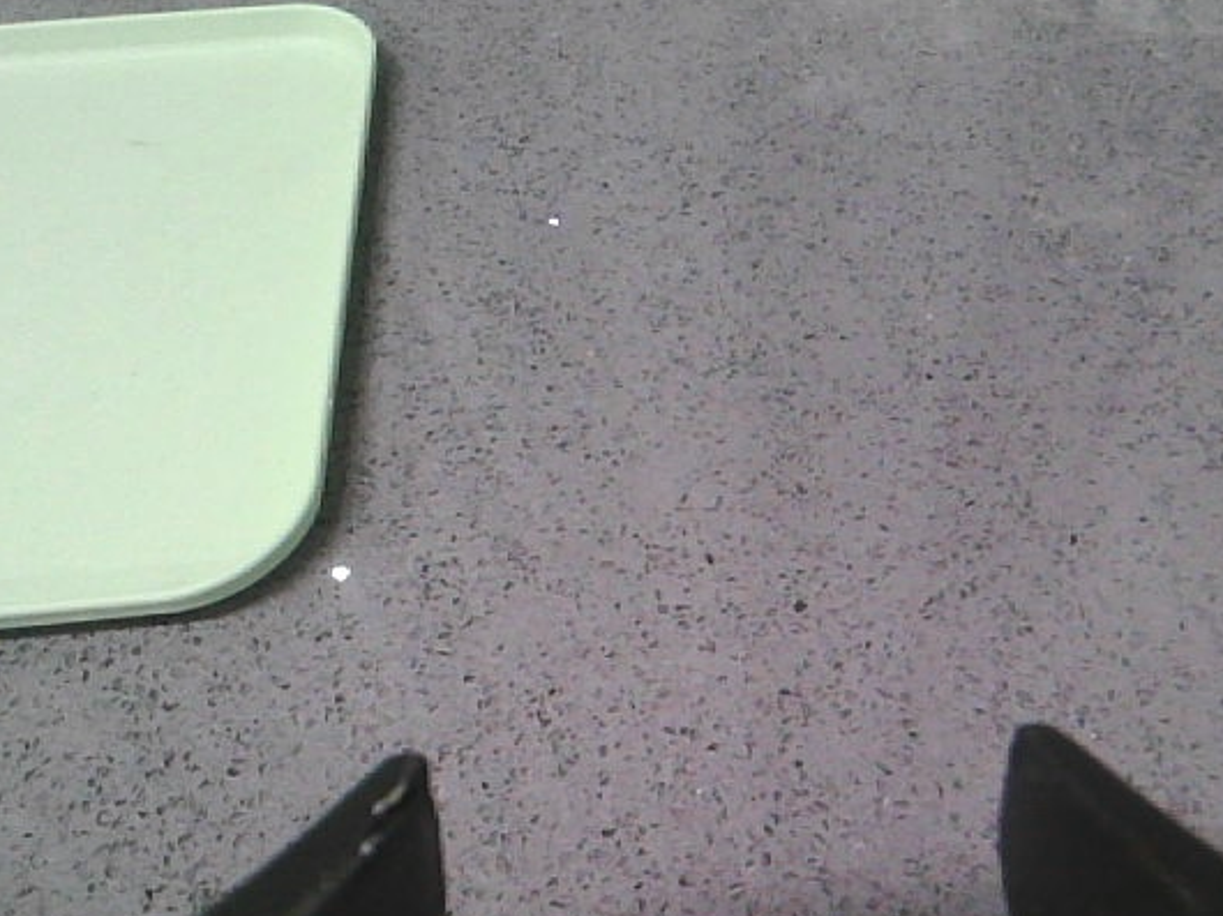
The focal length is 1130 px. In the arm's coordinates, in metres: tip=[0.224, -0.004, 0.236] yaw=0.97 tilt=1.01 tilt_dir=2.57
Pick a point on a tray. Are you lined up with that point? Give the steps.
Tray: at (169, 160)
Going straight down, the gripper lands: below the image
Gap right in the image: about -0.194 m
Gap up in the image: about 0.292 m
Image right, in the arm's axes = (cos(yaw), sin(yaw)) = (cos(0.97), sin(0.97)) = (0.565, 0.825)
Image up, in the arm's axes = (-sin(yaw), cos(yaw)) = (-0.825, 0.565)
Move = gap right * image right + gap up * image up = -0.194 * (0.565, 0.825) + 0.292 * (-0.825, 0.565) = (-0.351, 0.005) m
Target = tip + move = (0.224, -0.004) + (-0.351, 0.005) = (-0.127, 0.001) m
Length of the move = sqrt((-0.351)^2 + 0.005^2) = 0.351 m
Lined up (within 0.02 m)? 0.351 >= 0.02, so no
